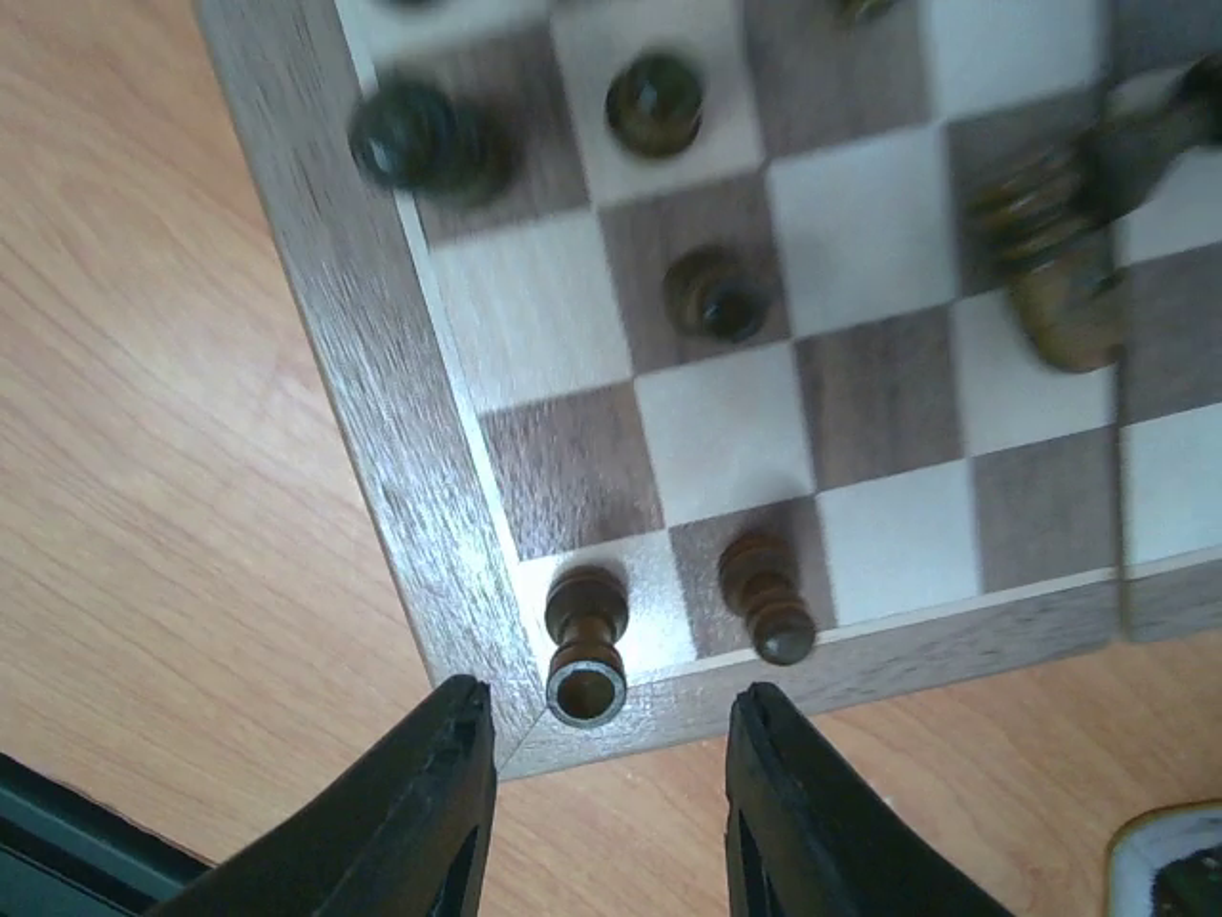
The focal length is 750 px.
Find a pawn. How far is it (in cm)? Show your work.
Position in the image: (422, 144)
Endpoints: (418, 194), (444, 96)
Size in pixels = sqrt((444 - 418)**2 + (194 - 96)**2) = 101 px
Real size ~ 1.1 cm
Distance from the camera = focal length * real size / size in pixels = 750 * 1.1 / 101 = 8.2 cm
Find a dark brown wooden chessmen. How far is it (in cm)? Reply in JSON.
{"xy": [587, 600], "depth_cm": 14.0}
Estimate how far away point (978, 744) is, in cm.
19.6
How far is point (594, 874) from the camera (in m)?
0.20
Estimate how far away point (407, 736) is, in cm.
7.0
